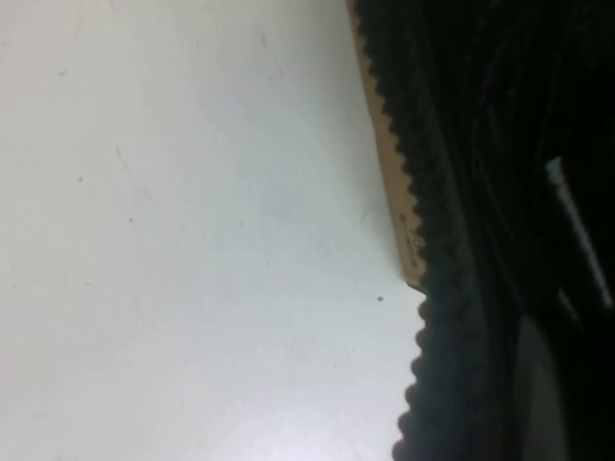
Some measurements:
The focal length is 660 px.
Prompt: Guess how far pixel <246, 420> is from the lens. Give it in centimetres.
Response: 39.0 cm from the camera.

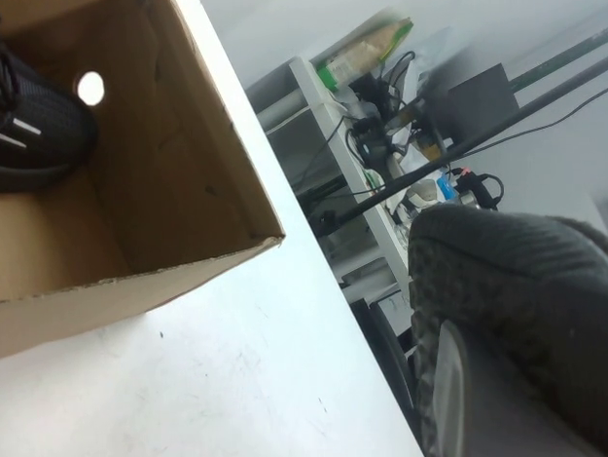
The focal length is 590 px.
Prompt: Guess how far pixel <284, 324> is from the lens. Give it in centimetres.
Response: 62.2 cm from the camera.

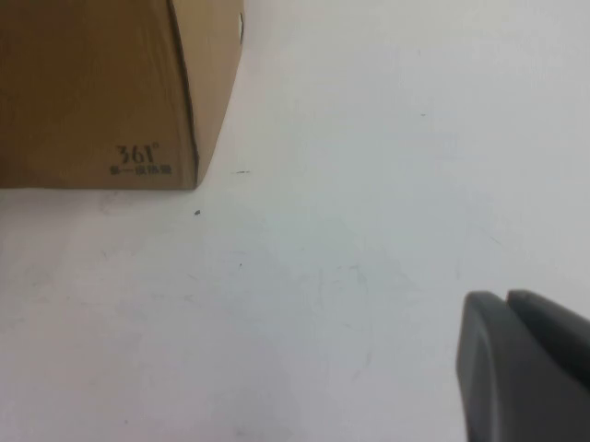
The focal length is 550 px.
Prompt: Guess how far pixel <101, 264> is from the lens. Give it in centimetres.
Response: 29.8 cm from the camera.

